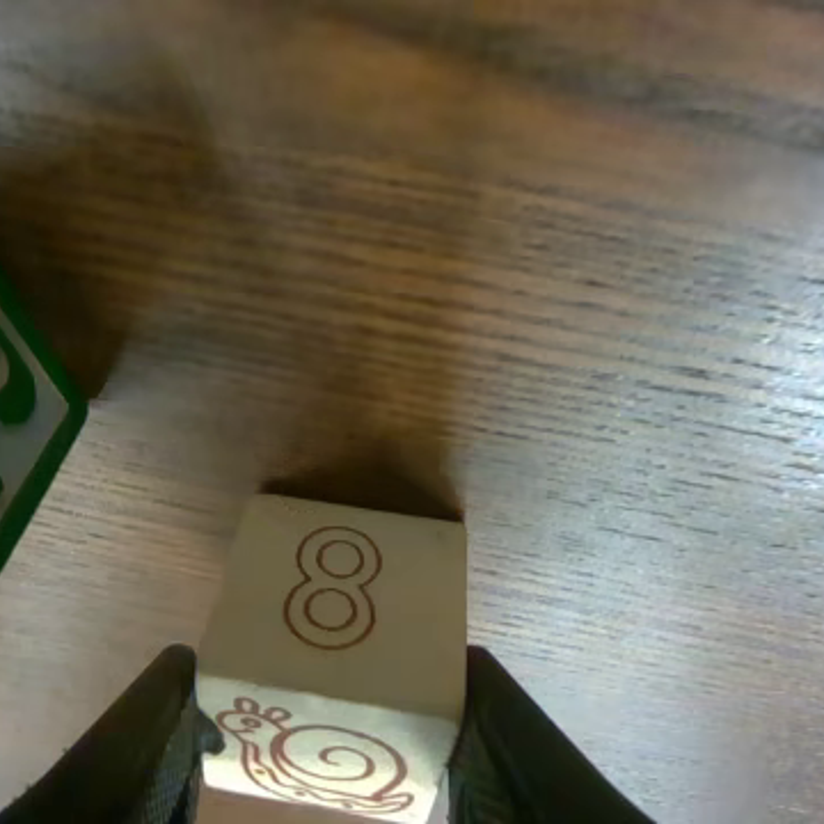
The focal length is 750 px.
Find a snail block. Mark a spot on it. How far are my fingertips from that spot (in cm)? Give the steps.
Where the fingertips would meet: at (319, 683), depth ≈ 9.5 cm
Snail block: at (330, 671), depth ≈ 8.3 cm
Ahead = object depth − fingertip depth = 8.3 − 9.5 = -1.2 cm
Right of the fingertips ≈ 0.1 cm
Down from the fingertips ≈ -0.6 cm
Total distance = √(ahead² + right² + down²) = √((-1.2)² + 0.1² + (-0.6)²) = 1.3 cm
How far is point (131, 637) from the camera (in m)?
0.138
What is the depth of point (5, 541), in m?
0.079
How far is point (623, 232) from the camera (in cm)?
7.2
